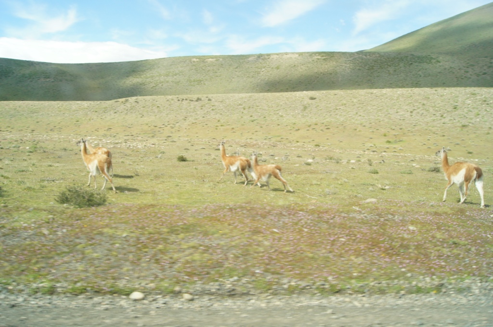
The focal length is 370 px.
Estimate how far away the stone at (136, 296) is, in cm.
460.0
